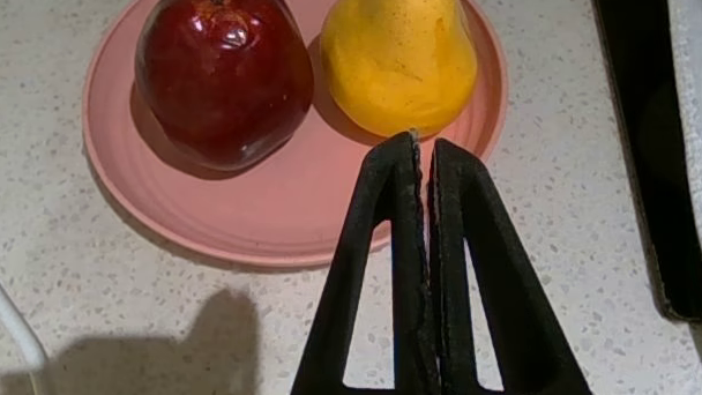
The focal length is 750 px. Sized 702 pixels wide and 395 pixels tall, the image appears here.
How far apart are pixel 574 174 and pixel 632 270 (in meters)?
0.054

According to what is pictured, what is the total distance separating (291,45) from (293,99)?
2.3 centimetres

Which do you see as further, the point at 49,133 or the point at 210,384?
the point at 49,133

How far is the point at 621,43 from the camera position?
39.9 cm

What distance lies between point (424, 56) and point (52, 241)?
0.186 m

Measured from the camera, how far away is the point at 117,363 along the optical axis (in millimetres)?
311

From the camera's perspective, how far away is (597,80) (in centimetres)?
39.0

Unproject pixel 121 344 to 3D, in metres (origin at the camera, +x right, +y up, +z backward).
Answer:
(-0.097, -0.062, -0.316)

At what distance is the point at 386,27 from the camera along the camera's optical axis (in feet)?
1.017

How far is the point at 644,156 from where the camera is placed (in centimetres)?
36.1

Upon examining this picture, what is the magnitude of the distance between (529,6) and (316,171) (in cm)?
16.3

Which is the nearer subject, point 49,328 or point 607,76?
point 49,328

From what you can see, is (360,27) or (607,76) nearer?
(360,27)

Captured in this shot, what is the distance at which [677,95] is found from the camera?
1.246 feet

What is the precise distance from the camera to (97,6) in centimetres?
42.0

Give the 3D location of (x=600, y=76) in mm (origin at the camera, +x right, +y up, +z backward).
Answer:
(129, 62, -391)

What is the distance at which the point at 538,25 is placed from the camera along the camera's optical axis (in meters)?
0.411

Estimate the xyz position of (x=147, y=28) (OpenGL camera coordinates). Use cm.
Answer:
(-8.3, 6.9, -30.4)

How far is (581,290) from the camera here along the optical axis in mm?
328

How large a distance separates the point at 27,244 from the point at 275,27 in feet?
0.500

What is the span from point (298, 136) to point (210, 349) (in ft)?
0.358
